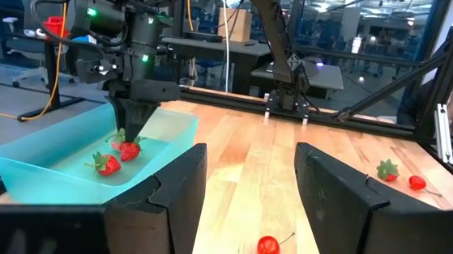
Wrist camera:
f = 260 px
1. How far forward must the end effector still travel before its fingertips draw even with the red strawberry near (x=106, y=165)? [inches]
about 9.9 inches
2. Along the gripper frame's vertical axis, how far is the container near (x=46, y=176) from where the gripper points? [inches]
down: 4.7 inches
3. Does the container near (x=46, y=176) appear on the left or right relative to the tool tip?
left
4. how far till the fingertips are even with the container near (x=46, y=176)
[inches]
about 6.3 inches
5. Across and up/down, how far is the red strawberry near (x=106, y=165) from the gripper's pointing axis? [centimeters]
left: 19.8 centimeters and down: 15.9 centimeters
